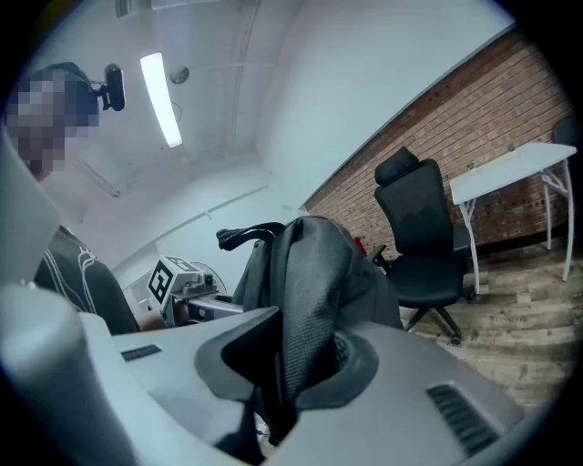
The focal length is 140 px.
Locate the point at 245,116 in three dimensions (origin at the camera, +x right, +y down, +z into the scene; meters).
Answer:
(-0.759, -1.909, 1.759)

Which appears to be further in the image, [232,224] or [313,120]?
[232,224]

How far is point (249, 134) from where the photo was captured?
215.0 cm

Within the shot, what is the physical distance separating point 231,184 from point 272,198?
77.2 centimetres

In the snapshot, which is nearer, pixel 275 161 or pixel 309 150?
pixel 309 150

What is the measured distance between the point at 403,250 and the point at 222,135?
2873mm

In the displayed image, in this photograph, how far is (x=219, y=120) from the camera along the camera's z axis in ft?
5.259

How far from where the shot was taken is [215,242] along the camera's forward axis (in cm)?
191.7

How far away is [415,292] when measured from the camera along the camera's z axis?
0.569 m

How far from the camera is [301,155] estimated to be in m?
1.735

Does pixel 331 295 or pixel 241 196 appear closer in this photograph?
pixel 331 295

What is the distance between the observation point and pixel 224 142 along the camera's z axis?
202.6 cm

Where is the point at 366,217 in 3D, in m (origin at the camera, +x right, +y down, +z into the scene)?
(0.918, -0.198, 1.580)

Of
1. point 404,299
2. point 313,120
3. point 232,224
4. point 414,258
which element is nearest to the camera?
point 404,299

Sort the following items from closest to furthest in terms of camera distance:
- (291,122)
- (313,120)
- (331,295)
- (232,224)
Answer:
(331,295) → (313,120) → (291,122) → (232,224)

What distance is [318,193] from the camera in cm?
205.6

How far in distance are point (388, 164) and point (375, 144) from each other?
0.469 m

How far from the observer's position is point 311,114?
127.3cm

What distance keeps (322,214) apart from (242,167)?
67.33 inches

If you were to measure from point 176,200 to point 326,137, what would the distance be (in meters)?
2.371

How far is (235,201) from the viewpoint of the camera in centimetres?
217.5

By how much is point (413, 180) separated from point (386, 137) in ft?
1.923

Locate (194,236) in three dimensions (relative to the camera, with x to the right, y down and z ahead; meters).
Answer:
(-1.476, 0.033, 1.822)
